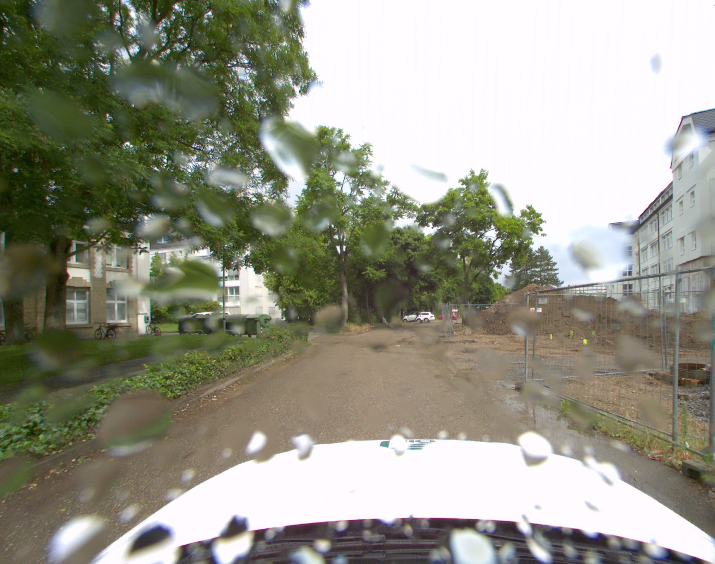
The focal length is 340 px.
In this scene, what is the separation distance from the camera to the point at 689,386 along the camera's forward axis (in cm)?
553

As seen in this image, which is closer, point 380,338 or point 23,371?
point 23,371

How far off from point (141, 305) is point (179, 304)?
53.6 ft

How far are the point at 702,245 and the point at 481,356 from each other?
104ft

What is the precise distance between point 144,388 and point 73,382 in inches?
164

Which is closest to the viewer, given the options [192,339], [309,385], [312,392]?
[312,392]

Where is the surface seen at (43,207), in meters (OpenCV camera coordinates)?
(-4.31, -0.99, 5.53)

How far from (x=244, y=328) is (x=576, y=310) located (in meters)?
20.3

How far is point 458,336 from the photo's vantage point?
20415 millimetres

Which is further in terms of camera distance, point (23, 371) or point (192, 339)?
point (192, 339)

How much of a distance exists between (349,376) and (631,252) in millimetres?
80848

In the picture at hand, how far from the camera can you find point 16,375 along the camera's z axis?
9068 millimetres

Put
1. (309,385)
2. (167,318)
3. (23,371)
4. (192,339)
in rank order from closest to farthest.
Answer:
(309,385) < (23,371) < (192,339) < (167,318)

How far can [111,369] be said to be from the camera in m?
9.84

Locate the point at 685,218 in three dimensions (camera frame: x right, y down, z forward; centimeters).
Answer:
(3389, -661, 3166)

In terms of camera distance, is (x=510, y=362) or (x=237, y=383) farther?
(x=510, y=362)

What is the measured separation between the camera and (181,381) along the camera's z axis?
614 centimetres

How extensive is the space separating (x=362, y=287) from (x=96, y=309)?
18185 millimetres

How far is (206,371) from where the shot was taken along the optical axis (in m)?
6.86

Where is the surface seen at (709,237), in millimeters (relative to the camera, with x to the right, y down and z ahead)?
(31812, -4080, 27270)

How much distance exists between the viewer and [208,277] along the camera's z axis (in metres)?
56.8

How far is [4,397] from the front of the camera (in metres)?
6.82

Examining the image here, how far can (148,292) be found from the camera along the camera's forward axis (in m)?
26.6
